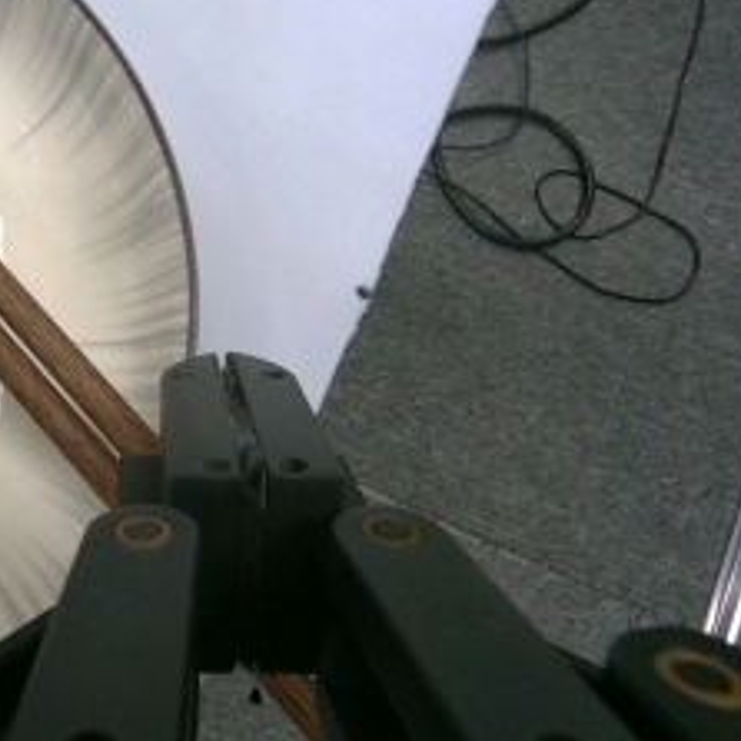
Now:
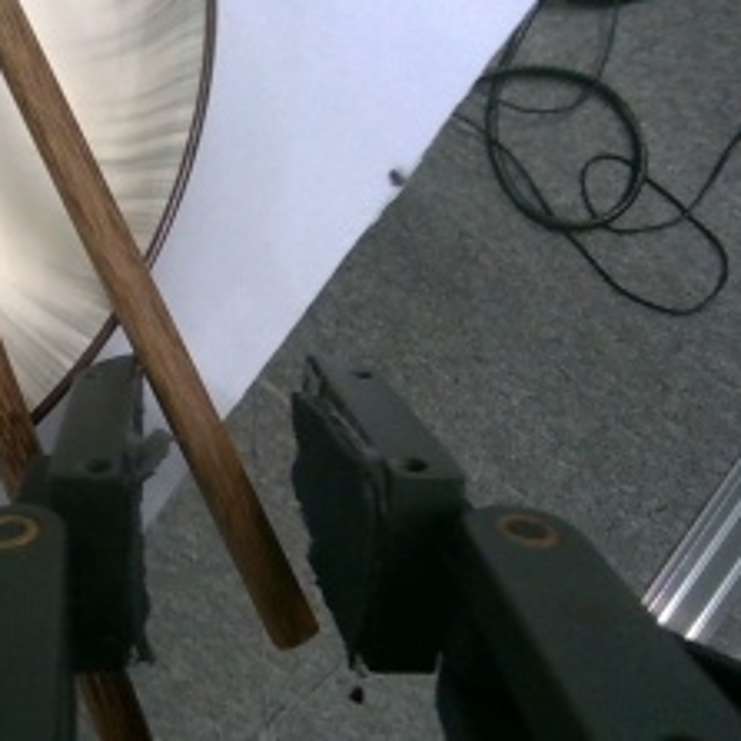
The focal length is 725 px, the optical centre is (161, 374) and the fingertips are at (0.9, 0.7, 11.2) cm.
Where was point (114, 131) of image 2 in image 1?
[123, 316]
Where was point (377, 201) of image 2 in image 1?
[352, 314]
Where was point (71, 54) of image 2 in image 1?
[71, 259]
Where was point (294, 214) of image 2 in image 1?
[285, 347]
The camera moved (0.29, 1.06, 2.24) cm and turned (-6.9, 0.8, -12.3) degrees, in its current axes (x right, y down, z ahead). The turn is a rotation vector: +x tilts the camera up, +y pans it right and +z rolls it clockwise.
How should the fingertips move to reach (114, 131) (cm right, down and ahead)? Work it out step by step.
In image 1: (123, 316)
Lens distortion: small
Corrected for the turn = (123, 316) rotated by (6.9, -0.8, 12.3) degrees = (135, 219)
Parallax in y = 219 - 131 = 88 px
Pixels from centre = 219 - 374 = -155 px
Depth = (focal length * move down - pixels from centre * move ahead) / parallax = (725 * 1.06 - (-155) * 2.24) / 88 = (768.5 - (-347.2)) / 88 = 1115.7 / 88 = 12.7 cm
Right of the camera = (x - centre x) * depth / focal length = (114 - 161) * 12.7 / 725 = -0.8 cm
Down from the camera = (y - centre y) * depth / focal length = (131 - 374) * 12.7 / 725 = -4.3 cm
From the fingertips = (right, down, depth) - fingertips = (-0.8, -4.3, 12.7) - (0.9, 0.7, 11.2) = (-1.7, -5.0, 1.5) cm
Between the fingers? no
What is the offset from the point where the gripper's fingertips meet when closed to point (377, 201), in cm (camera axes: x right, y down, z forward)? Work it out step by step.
In image 1: (352, 314)
Lens distortion: small
Corrected for the turn = (352, 314) rotated by (6.9, -0.8, 12.3) degrees = (362, 268)
Parallax in y = 268 - 201 = 67 px
Pixels from centre = 268 - 374 = -106 px
Depth = (focal length * move down - pixels from centre * move ahead) / parallax = (725 * 1.06 - (-106) * 2.24) / 67 = (768.5 - (-237.44)) / 67 = 1005.94 / 67 = 15.0 cm
Right of the camera = (x - centre x) * depth / focal length = (377 - 161) * 15.0 / 725 = 4.5 cm
Down from the camera = (y - centre y) * depth / focal length = (201 - 374) * 15.0 / 725 = -3.6 cm
From the fingertips = (right, down, depth) - fingertips = (4.5, -3.6, 15.0) - (0.9, 0.7, 11.2) = (3.6, -4.3, 3.8) cm
Between the fingers? no
